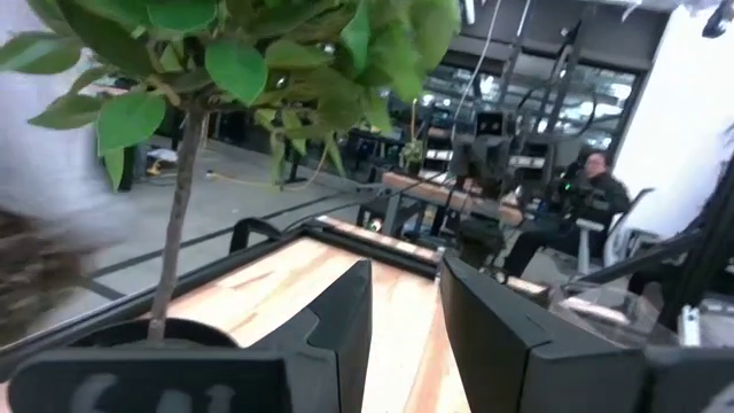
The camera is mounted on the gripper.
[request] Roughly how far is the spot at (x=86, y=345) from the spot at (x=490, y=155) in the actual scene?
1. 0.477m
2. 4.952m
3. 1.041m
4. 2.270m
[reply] 1.
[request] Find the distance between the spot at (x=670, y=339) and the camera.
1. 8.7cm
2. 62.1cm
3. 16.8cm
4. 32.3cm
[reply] 2.
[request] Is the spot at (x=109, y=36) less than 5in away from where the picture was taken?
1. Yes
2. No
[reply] 2.
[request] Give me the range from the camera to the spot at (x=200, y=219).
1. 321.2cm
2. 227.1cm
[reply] 1.
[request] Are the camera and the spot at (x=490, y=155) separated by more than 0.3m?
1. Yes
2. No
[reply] 1.
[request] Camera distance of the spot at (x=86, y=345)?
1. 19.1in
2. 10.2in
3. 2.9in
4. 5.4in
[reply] 2.
